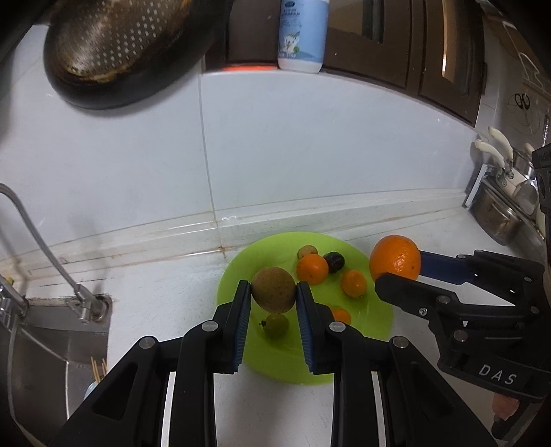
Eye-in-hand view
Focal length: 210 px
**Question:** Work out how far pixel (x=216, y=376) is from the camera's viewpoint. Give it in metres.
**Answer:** 0.180 m

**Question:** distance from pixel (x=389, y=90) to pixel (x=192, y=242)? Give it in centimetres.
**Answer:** 37.6 cm

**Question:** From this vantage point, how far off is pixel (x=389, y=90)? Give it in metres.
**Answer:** 0.227 m

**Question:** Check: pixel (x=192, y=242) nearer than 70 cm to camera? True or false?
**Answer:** true

